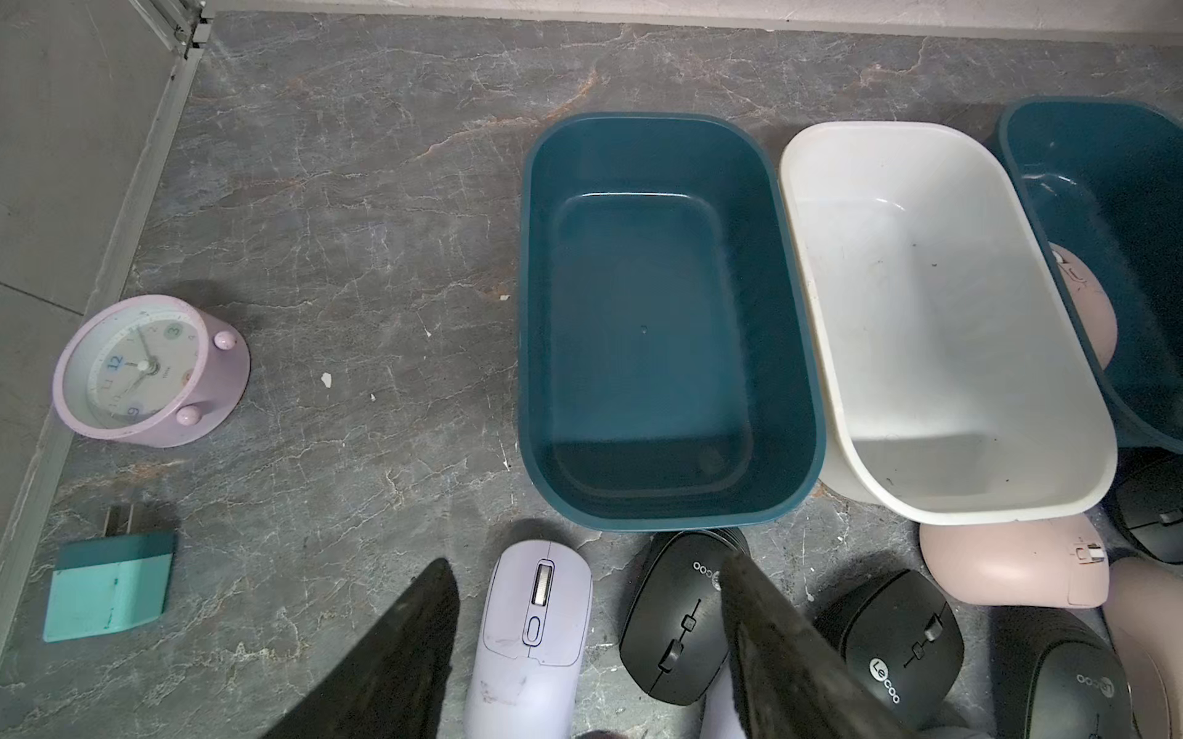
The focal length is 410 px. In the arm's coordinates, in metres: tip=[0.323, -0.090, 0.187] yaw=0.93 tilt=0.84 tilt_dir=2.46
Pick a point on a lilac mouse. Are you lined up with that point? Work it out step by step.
Lilac mouse: pixel (536, 619)
Where the gripper would land if lowered vertically: (576, 549)
Gap right in the picture ≈ -0.021 m
Gap up in the picture ≈ -0.031 m
Picture right, in the arm's axes = (cos(yaw), sin(yaw)) = (cos(0.93), sin(0.93)) = (0.598, 0.802)
Picture up, in the arm's axes = (-sin(yaw), cos(yaw)) = (-0.802, 0.598)
Move = gap right * picture right + gap up * picture up = -0.021 * (0.598, 0.802) + (-0.031) * (-0.802, 0.598) = (0.012, -0.035) m
Target = tip + move = (0.323, -0.090) + (0.012, -0.035) = (0.335, -0.125) m
Distance to move = sqrt(0.012^2 + (-0.035)^2) = 0.037 m
Lined up (within 0.02 m)? 0.037 >= 0.02, so no
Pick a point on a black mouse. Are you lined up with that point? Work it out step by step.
Black mouse: pixel (889, 627)
Where the gripper would land if lowered vertically: (576, 549)
Gap right in the picture ≈ 0.175 m
Gap up in the picture ≈ -0.038 m
Picture right, in the arm's axes = (cos(yaw), sin(yaw)) = (cos(0.93), sin(0.93)) = (0.598, 0.802)
Picture up, in the arm's axes = (-sin(yaw), cos(yaw)) = (-0.802, 0.598)
Move = gap right * picture right + gap up * picture up = 0.175 * (0.598, 0.802) + (-0.038) * (-0.802, 0.598) = (0.135, 0.118) m
Target = tip + move = (0.323, -0.090) + (0.135, 0.118) = (0.458, 0.028) m
Distance to move = sqrt(0.135^2 + 0.118^2) = 0.179 m
Lined up (within 0.02 m)? 0.179 >= 0.02, so no
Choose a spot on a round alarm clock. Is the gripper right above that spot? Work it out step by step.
Round alarm clock: pixel (154, 367)
Where the gripper would land if lowered vertically: (576, 549)
Gap right in the picture ≈ -0.259 m
Gap up in the picture ≈ 0.095 m
Picture right, in the arm's axes = (cos(yaw), sin(yaw)) = (cos(0.93), sin(0.93)) = (0.598, 0.802)
Picture up, in the arm's axes = (-sin(yaw), cos(yaw)) = (-0.802, 0.598)
Move = gap right * picture right + gap up * picture up = -0.259 * (0.598, 0.802) + 0.095 * (-0.802, 0.598) = (-0.231, -0.151) m
Target = tip + move = (0.323, -0.090) + (-0.231, -0.151) = (0.092, -0.241) m
Distance to move = sqrt((-0.231)^2 + (-0.151)^2) = 0.276 m
Lined up (within 0.02 m)? 0.276 >= 0.02, so no
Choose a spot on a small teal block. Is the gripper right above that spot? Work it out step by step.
Small teal block: pixel (108, 586)
Where the gripper would land if lowered vertically: (576, 549)
Gap right in the picture ≈ -0.245 m
Gap up in the picture ≈ -0.017 m
Picture right, in the arm's axes = (cos(yaw), sin(yaw)) = (cos(0.93), sin(0.93)) = (0.598, 0.802)
Picture up, in the arm's axes = (-sin(yaw), cos(yaw)) = (-0.802, 0.598)
Move = gap right * picture right + gap up * picture up = -0.245 * (0.598, 0.802) + (-0.017) * (-0.802, 0.598) = (-0.133, -0.207) m
Target = tip + move = (0.323, -0.090) + (-0.133, -0.207) = (0.190, -0.297) m
Distance to move = sqrt((-0.133)^2 + (-0.207)^2) = 0.246 m
Lined up (within 0.02 m)? 0.246 >= 0.02, so no
